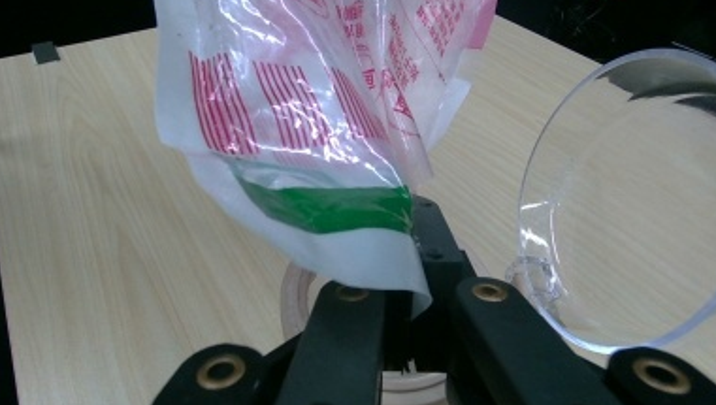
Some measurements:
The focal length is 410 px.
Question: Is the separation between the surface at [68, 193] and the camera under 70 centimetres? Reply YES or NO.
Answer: YES

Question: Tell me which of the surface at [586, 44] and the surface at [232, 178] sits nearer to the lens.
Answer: the surface at [232, 178]

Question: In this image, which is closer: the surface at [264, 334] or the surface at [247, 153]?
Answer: the surface at [247, 153]

